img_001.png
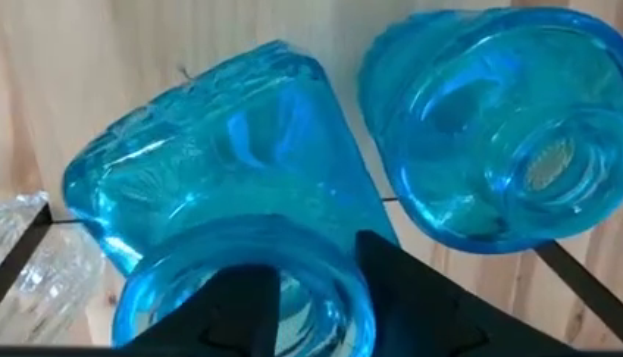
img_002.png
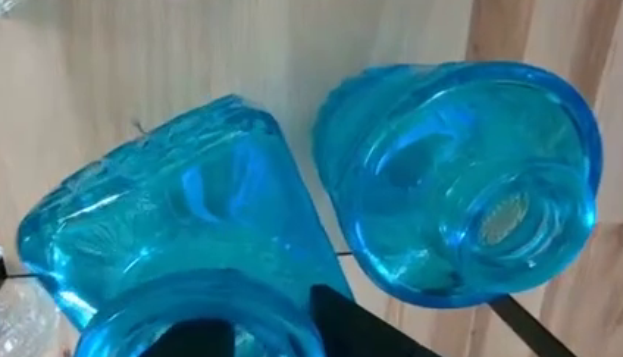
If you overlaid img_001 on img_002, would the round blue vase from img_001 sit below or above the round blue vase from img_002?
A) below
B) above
B
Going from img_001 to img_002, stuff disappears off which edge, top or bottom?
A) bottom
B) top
A
